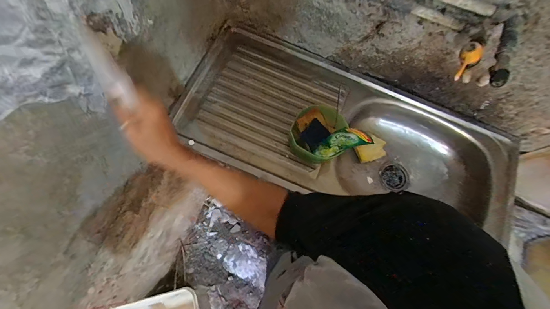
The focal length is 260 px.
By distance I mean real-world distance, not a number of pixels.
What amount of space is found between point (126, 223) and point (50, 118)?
435 mm

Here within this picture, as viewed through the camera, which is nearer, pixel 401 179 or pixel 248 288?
pixel 401 179

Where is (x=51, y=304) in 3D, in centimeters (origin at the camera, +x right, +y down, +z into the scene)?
(-54.7, 36.7, 64.0)

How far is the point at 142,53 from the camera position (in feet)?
1.924

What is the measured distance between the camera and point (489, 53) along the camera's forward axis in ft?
2.032

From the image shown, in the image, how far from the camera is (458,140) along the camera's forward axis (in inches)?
33.62

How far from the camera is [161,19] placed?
1.971ft

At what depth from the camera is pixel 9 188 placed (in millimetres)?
424

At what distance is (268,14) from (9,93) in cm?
67.0

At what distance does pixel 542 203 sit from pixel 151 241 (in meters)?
1.760

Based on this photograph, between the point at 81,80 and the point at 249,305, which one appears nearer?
the point at 81,80

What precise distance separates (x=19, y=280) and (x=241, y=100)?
64.9cm

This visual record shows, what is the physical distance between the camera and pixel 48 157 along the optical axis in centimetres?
47.4

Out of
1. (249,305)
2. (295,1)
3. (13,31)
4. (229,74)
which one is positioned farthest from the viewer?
(249,305)

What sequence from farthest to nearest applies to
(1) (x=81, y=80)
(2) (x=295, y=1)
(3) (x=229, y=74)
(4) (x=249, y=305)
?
(4) (x=249, y=305) > (3) (x=229, y=74) > (2) (x=295, y=1) > (1) (x=81, y=80)

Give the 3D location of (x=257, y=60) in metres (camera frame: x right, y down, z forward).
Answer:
(-0.056, -0.302, 0.837)

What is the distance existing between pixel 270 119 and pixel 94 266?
649mm

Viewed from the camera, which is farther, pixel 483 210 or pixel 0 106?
pixel 483 210

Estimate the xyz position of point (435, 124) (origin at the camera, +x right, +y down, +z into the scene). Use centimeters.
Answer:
(52.2, -9.8, 84.7)

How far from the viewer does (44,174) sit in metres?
0.478

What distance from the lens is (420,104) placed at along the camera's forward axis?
2.720ft

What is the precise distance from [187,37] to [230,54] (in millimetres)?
139

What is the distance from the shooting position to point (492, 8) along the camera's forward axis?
553 millimetres
